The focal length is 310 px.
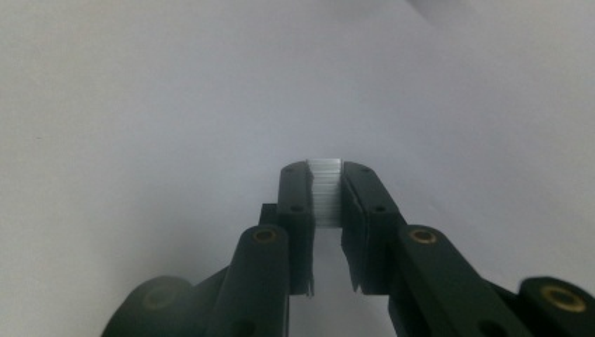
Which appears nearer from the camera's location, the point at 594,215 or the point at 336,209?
the point at 336,209

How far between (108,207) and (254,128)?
0.07m

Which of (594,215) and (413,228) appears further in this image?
(594,215)

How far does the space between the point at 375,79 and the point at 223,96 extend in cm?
7.3

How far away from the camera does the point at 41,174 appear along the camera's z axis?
0.14 m

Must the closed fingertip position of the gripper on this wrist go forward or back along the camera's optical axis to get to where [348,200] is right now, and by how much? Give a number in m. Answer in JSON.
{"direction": "back", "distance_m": 0.027}

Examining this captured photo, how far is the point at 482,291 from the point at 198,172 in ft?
0.38

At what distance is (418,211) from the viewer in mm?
131

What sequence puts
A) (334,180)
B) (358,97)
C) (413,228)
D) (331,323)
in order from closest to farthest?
(413,228) → (334,180) → (331,323) → (358,97)

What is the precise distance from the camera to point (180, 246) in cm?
12.8

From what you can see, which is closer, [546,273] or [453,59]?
[546,273]

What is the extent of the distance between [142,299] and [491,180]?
0.14 meters

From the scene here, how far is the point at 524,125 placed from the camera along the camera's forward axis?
140 mm

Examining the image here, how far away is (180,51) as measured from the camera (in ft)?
0.49

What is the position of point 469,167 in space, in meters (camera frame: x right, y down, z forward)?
(0.077, 0.000, 0.135)

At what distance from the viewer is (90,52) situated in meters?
0.15

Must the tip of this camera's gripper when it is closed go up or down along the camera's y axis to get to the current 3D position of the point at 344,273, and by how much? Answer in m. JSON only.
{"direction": "down", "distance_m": 0.037}

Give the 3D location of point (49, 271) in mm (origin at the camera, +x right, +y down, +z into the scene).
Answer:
(-103, 43, 126)

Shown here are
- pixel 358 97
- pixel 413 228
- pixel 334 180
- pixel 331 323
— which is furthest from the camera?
pixel 358 97

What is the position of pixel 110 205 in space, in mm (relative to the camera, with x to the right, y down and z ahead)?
(-82, 17, 133)

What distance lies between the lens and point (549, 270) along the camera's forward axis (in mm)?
124

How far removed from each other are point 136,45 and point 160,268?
10.9 cm

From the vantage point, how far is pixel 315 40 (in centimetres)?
15.2

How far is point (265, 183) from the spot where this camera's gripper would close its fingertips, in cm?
3.2

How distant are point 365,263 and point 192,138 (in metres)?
0.10

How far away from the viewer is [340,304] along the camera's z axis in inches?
4.82

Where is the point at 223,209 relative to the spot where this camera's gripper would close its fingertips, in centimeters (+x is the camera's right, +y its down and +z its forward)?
(-4.0, 1.2, 1.9)
